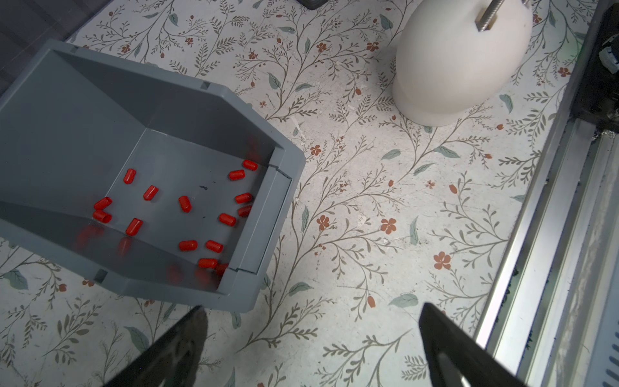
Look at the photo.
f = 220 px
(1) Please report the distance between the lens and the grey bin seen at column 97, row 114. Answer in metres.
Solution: 0.233 m
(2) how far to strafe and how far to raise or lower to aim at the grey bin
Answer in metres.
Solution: left by 0.228 m; up by 0.053 m
